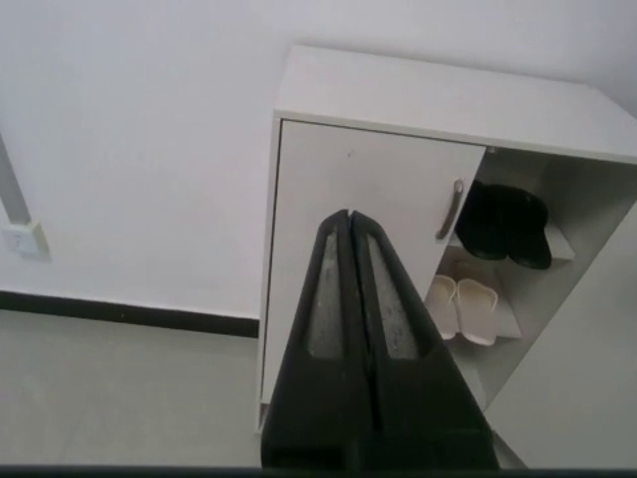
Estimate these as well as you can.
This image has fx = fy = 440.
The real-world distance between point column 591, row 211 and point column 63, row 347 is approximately 111 cm.
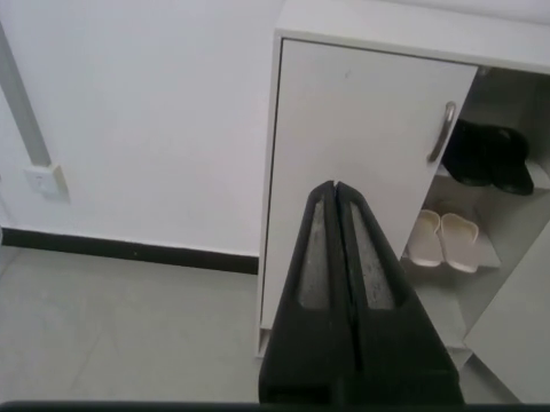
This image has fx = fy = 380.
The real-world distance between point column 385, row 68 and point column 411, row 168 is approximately 15 cm.
